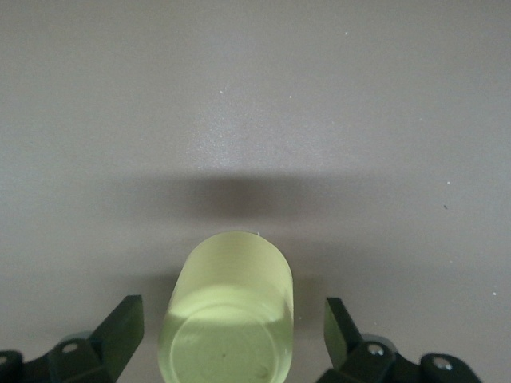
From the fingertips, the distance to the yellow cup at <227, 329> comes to 41 mm.
